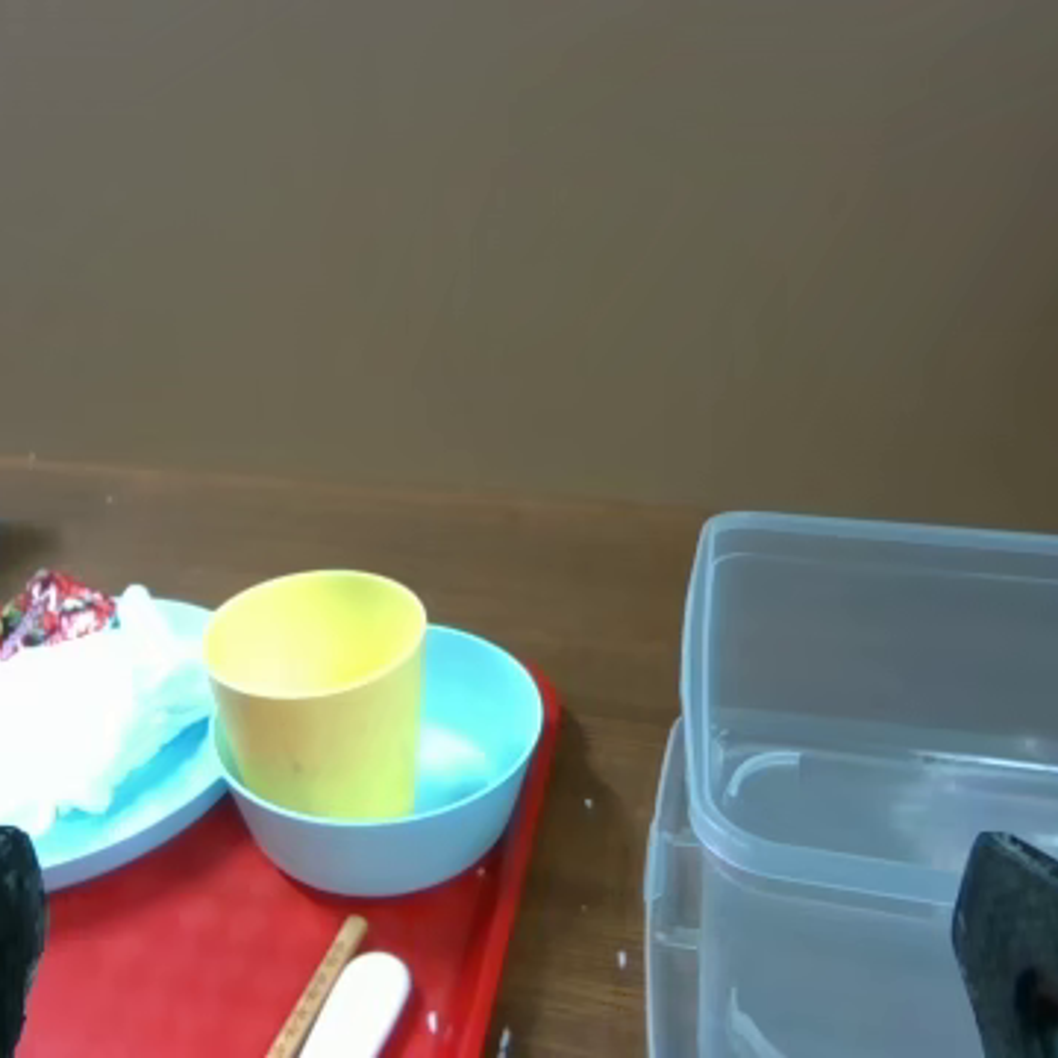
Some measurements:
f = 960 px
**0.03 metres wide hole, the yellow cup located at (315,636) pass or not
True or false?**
false

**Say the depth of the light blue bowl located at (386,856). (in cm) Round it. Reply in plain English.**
In camera coordinates, the light blue bowl located at (386,856) has a depth of 31 centimetres.

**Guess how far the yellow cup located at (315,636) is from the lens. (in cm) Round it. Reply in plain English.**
The yellow cup located at (315,636) appears at a camera distance of 35 centimetres.

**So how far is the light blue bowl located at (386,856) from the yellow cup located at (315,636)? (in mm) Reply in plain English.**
The direct distance between the light blue bowl located at (386,856) and the yellow cup located at (315,636) works out to 85 millimetres.

